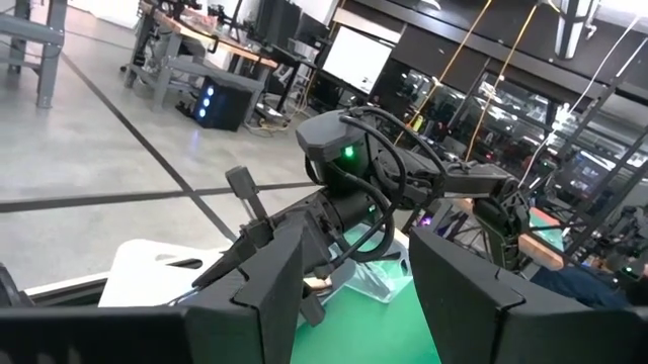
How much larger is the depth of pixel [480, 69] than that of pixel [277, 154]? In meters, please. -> 0.94
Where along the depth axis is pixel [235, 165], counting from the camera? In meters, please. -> 2.95
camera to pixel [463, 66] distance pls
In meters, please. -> 4.74
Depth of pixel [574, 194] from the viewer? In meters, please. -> 2.93
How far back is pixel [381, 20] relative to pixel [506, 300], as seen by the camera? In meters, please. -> 5.07
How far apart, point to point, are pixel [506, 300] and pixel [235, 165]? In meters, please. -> 3.02
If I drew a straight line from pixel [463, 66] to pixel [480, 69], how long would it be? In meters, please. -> 0.24
